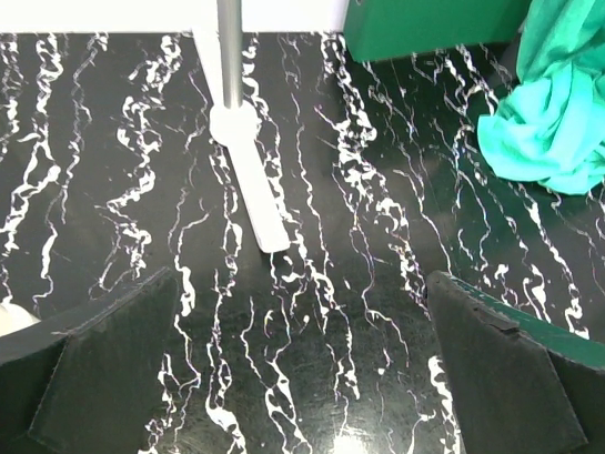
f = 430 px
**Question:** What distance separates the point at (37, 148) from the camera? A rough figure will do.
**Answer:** roughly 512 mm

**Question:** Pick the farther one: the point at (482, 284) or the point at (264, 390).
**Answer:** the point at (482, 284)

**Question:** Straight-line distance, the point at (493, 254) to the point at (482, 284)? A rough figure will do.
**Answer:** roughly 44 mm

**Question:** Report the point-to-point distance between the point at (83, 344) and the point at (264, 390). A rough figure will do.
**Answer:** roughly 341 mm

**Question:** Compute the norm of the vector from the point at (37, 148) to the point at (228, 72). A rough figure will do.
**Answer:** roughly 251 mm

